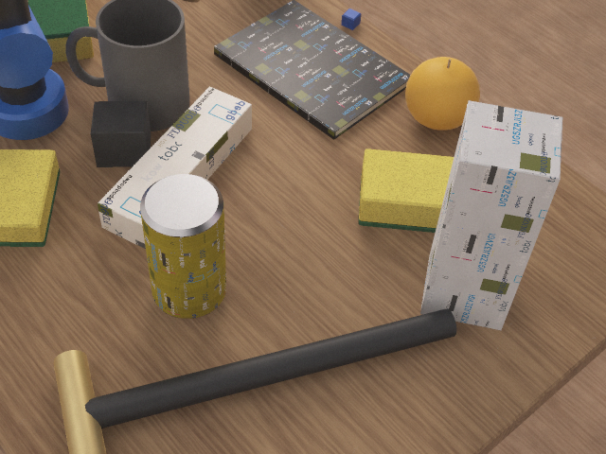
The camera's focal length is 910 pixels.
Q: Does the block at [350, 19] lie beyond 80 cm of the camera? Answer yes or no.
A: yes
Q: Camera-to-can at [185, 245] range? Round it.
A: around 71 cm
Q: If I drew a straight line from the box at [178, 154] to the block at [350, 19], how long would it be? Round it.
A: around 30 cm
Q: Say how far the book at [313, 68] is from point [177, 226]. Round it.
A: around 36 cm
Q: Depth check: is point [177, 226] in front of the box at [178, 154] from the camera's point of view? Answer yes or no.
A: yes
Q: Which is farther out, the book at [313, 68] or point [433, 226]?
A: the book at [313, 68]
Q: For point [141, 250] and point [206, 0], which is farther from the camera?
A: point [206, 0]
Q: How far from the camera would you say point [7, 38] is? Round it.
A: around 83 cm
